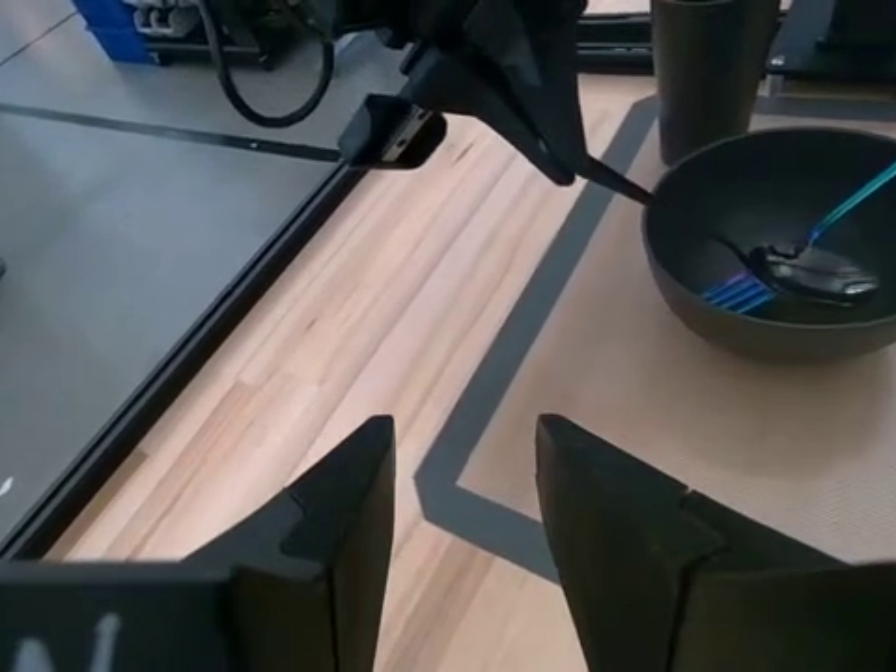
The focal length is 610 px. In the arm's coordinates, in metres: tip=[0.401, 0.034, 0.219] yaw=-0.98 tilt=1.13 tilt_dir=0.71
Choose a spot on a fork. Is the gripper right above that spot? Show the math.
Fork: pixel (742, 292)
Going straight down, the gripper lands: below the image
Gap right in the image ≈ 0.143 m
Gap up in the image ≈ 0.205 m
Image right, in the arm's axes = (cos(yaw), sin(yaw)) = (cos(-0.98), sin(-0.98)) = (0.557, -0.830)
Image up, in the arm's axes = (-sin(yaw), cos(yaw)) = (0.830, 0.557)
Move = gap right × image right + gap up × image up = 0.143 × (0.557, -0.830) + 0.205 × (0.830, 0.557) = (0.250, -0.005) m
New position = tip + move = (0.401, 0.034) + (0.250, -0.005) = (0.651, 0.029) m
Length of the move = √(0.250² + (-0.005)²) = 0.250 m
Lined up (within 0.02 m)? 0.250 ≥ 0.02, so no
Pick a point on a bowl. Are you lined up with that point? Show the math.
Bowl: pixel (758, 185)
Going straight down, the gripper lands: below the image
Gap right in the image ≈ 0.167 m
Gap up in the image ≈ 0.259 m
Image right, in the arm's axes = (cos(yaw), sin(yaw)) = (cos(-0.98), sin(-0.98)) = (0.557, -0.830)
Image up, in the arm's axes = (-sin(yaw), cos(yaw)) = (0.830, 0.557)
Move = gap right × image right + gap up × image up = 0.167 × (0.557, -0.830) + 0.259 × (0.830, 0.557) = (0.308, 0.006) m
New position = tip + move = (0.401, 0.034) + (0.308, 0.006) = (0.709, 0.040) m
Length of the move = √(0.308² + 0.006²) = 0.308 m
Lined up (within 0.02 m)? 0.308 ≥ 0.02, so no
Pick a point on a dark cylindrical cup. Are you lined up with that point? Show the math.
Dark cylindrical cup: pixel (714, 34)
Going straight down, the gripper lands: below the image
Gap right in the image ≈ 0.154 m
Gap up in the image ≈ 0.319 m
Image right, in the arm's axes = (cos(yaw), sin(yaw)) = (cos(-0.98), sin(-0.98)) = (0.557, -0.830)
Image up, in the arm's axes = (-sin(yaw), cos(yaw)) = (0.830, 0.557)
Move = gap right × image right + gap up × image up = 0.154 × (0.557, -0.830) + 0.319 × (0.830, 0.557) = (0.351, 0.050) m
New position = tip + move = (0.401, 0.034) + (0.351, 0.050) = (0.752, 0.084) m
Length of the move = √(0.351² + 0.050²) = 0.355 m
Lined up (within 0.02 m)? 0.355 ≥ 0.02, so no
